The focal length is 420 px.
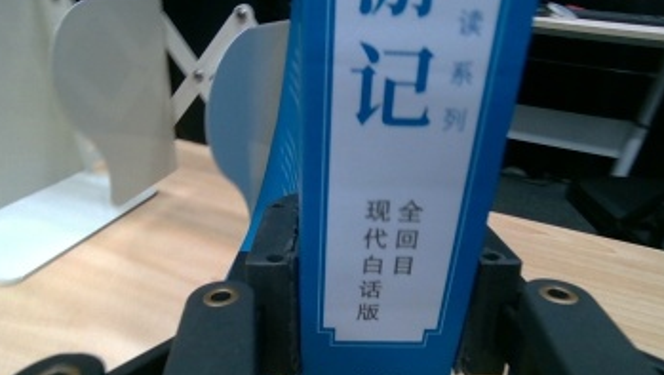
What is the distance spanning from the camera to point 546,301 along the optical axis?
0.07m

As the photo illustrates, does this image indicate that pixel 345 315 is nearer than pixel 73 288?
Yes

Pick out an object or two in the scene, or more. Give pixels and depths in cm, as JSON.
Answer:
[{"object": "rack", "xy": [69, 113], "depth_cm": 23.8}, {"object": "book", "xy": [402, 160], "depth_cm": 6.1}]

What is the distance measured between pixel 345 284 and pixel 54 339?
216 millimetres

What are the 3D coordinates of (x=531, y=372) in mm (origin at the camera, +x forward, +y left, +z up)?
(67, -33, -31)

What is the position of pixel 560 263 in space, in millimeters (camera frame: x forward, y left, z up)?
(311, -173, -58)

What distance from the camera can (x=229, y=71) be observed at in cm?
18.8

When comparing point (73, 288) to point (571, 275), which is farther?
point (571, 275)

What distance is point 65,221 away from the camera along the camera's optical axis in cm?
30.4

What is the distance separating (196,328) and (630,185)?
1121mm

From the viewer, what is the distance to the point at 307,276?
0.230 ft

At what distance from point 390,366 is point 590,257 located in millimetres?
310

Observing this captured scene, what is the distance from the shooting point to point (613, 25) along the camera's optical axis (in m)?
1.17

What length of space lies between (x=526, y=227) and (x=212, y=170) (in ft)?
0.95

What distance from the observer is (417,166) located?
6.1 cm

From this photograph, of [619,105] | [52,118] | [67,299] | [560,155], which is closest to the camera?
[67,299]

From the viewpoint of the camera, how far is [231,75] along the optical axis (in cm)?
18.9

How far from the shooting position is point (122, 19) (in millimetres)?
260
